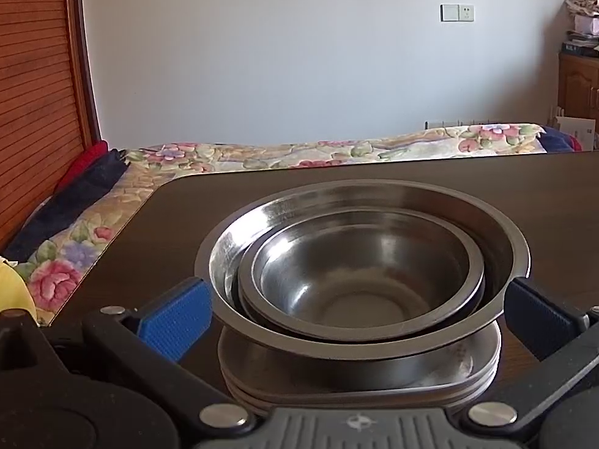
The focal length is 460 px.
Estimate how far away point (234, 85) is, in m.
2.206
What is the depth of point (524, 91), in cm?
234.6
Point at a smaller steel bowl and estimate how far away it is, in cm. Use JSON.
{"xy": [358, 275], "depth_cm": 27.9}
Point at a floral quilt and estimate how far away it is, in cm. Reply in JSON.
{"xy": [59, 264], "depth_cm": 72.5}
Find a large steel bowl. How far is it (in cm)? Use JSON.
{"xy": [504, 250], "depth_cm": 22.0}
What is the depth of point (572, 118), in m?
2.127
